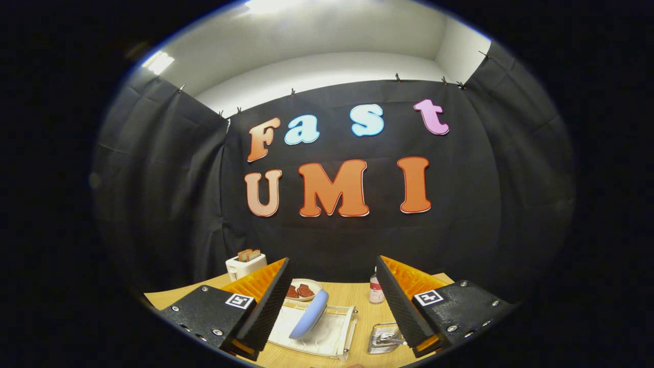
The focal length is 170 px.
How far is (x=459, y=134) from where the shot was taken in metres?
0.630

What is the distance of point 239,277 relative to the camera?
0.497m

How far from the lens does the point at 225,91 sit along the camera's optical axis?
3.934ft

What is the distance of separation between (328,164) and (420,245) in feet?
2.020

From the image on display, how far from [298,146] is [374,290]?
82.1 centimetres

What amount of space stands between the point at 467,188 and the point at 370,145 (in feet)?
1.779

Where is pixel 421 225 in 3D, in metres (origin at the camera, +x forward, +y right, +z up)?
(0.658, 0.405, -0.177)

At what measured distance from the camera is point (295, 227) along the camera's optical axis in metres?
0.808

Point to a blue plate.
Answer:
(310, 320)

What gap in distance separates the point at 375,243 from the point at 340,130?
644mm

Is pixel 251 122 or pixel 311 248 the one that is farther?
pixel 251 122

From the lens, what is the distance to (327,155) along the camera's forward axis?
2.617 ft

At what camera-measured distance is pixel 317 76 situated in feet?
3.186

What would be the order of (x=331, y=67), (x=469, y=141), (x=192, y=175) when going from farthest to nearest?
1. (x=331, y=67)
2. (x=192, y=175)
3. (x=469, y=141)

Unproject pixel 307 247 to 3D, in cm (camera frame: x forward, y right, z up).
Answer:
(78.2, -11.8, -32.1)

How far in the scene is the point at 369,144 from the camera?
2.463 ft

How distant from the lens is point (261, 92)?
3.490ft

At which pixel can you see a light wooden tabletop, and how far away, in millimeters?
(352,296), 532 millimeters

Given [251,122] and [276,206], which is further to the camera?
[251,122]
